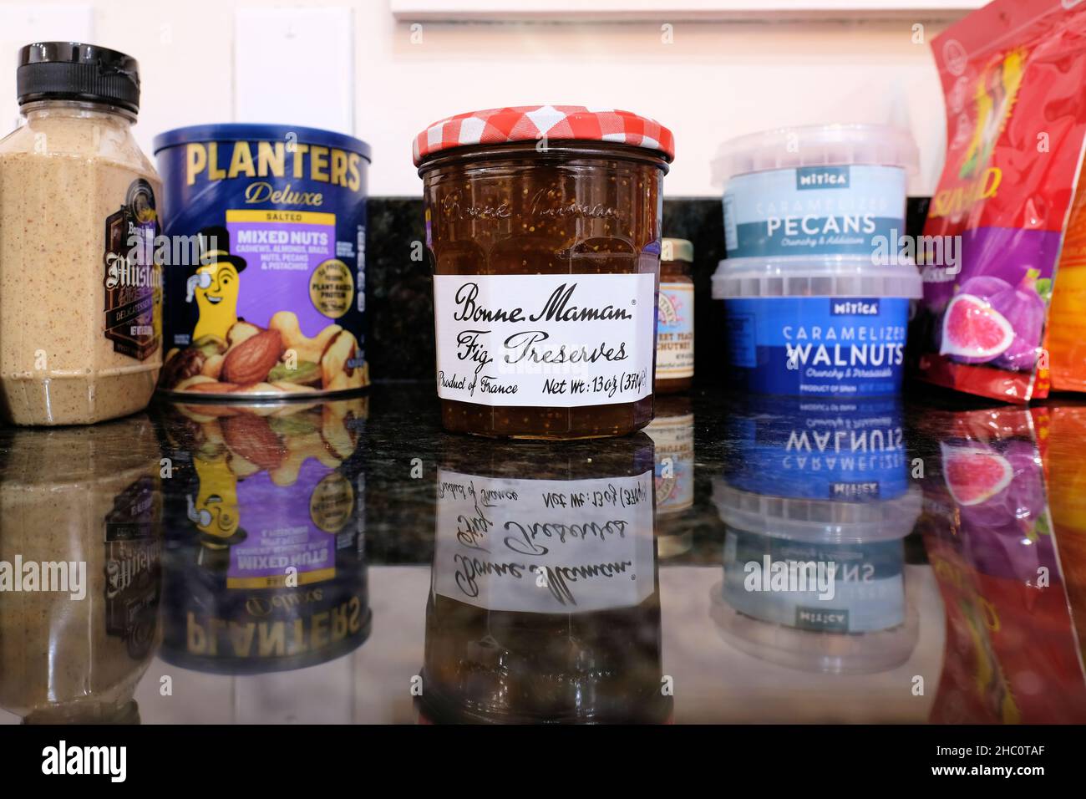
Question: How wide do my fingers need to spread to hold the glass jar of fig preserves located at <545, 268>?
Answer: 7.3cm

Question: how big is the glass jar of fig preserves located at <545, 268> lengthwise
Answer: 10.9cm

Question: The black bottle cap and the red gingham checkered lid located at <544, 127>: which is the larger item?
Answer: The red gingham checkered lid

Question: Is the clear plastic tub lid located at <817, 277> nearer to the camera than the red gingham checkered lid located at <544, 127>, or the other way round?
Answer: The red gingham checkered lid

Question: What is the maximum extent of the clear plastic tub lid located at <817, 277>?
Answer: 9.2cm

